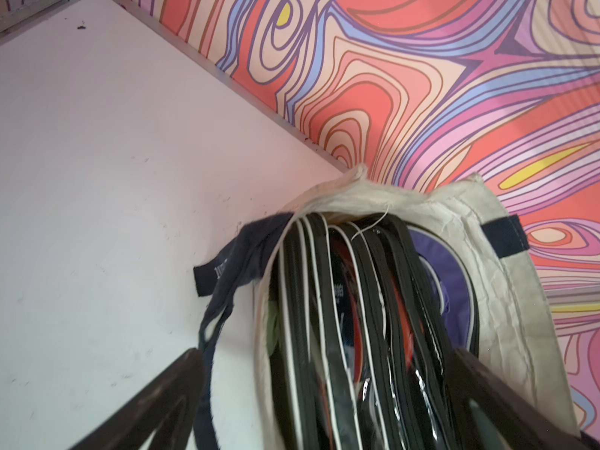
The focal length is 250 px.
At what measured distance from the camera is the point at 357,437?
186 millimetres

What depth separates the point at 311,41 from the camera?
374mm

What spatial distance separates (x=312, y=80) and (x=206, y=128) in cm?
18.8

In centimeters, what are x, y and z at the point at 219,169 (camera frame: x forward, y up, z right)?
(38.4, 7.7, -11.7)

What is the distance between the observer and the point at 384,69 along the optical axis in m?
0.370

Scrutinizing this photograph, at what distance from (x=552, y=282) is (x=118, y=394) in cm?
94.0

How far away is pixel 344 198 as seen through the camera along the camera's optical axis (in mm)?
204

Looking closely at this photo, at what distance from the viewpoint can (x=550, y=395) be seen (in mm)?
213

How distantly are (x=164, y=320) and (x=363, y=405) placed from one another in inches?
8.91

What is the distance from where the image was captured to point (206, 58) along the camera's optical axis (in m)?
0.451

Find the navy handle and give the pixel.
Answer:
[231, 273]

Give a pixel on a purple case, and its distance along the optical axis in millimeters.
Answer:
(445, 281), 286 millimeters

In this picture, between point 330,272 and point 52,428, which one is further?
point 52,428

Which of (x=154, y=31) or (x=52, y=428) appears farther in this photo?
(x=154, y=31)

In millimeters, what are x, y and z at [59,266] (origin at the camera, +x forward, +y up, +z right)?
(273, -38, -237)

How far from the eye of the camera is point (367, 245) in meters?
0.251

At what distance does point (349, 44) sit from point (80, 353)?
18.45 inches

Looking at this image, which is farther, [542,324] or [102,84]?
[102,84]

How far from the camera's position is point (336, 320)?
0.687 ft
